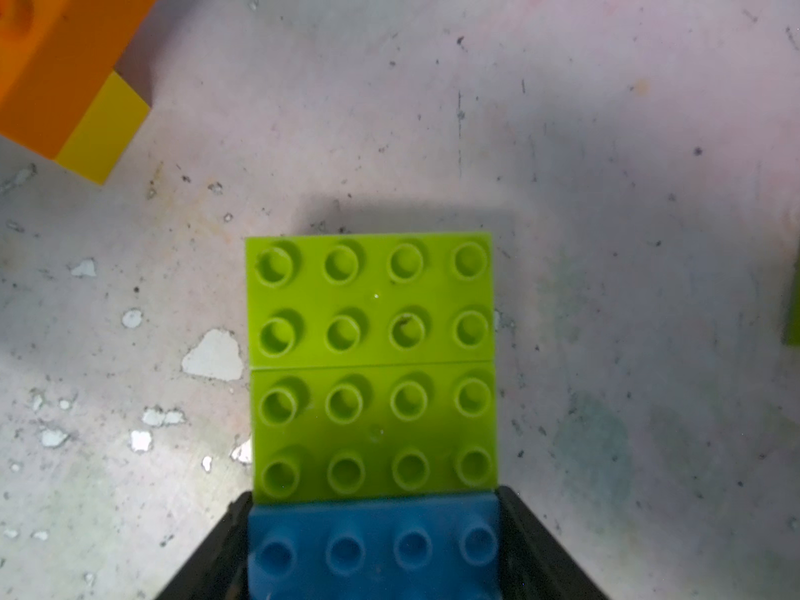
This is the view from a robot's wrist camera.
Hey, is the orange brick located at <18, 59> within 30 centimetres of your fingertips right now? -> yes
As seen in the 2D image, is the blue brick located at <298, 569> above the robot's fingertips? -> no
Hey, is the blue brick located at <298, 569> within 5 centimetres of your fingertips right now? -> yes
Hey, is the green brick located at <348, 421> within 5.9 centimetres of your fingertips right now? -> yes
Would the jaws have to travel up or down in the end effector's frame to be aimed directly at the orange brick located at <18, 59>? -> up
